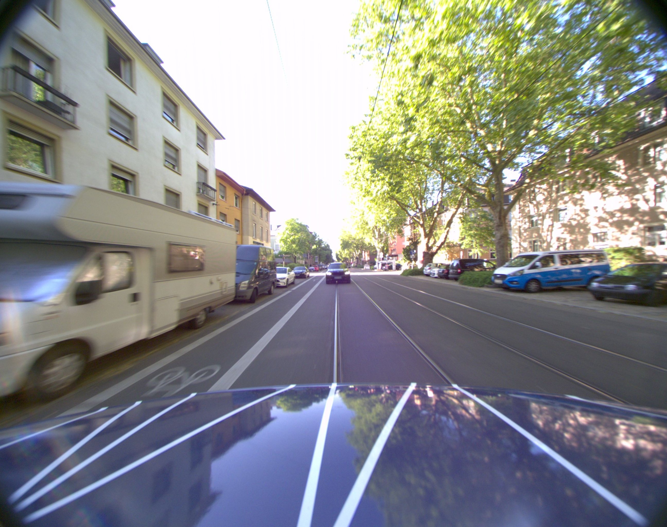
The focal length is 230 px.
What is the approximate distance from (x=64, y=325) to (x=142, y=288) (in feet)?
3.98

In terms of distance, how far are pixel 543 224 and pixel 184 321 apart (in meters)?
33.1

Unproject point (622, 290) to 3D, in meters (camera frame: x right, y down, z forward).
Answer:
(9.72, 0.82, 7.92)

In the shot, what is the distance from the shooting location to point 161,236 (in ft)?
14.7

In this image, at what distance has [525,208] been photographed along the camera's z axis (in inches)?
1086

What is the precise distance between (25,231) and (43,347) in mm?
1367

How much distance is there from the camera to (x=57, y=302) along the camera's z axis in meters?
2.98

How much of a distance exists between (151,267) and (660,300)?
14384mm

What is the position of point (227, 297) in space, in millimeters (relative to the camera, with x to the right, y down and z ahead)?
(-3410, 994, 7441)

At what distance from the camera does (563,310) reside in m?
8.43

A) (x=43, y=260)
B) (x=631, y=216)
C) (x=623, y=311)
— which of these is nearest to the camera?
(x=43, y=260)

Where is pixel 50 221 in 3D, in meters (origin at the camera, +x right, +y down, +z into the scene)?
(-3.27, -0.51, 2.70)

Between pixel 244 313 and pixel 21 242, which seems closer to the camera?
pixel 21 242

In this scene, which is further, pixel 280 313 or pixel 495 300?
pixel 495 300

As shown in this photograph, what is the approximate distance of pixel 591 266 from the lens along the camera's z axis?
442 inches

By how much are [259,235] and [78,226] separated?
92.4 ft

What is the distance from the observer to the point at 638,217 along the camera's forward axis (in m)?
17.3

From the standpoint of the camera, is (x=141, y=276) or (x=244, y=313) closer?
(x=141, y=276)

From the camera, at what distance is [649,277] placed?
28.5 feet

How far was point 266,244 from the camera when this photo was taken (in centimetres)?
3339

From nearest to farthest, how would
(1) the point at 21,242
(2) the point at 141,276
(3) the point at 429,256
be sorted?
(1) the point at 21,242 → (2) the point at 141,276 → (3) the point at 429,256

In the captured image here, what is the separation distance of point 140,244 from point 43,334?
66.7 inches

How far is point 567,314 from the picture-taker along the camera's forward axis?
769cm
